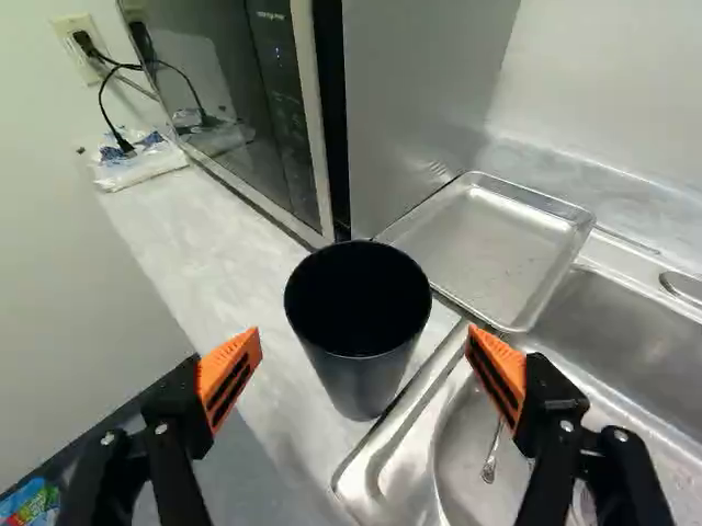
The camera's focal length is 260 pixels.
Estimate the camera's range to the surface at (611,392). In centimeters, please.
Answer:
around 44.5 cm
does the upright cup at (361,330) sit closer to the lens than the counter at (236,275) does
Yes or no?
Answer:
yes
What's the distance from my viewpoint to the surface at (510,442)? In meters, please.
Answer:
around 0.285 m
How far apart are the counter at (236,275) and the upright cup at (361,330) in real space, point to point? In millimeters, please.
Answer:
around 239 mm
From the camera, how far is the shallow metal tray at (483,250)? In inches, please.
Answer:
around 16.7 in
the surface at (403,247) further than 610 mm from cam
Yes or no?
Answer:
no
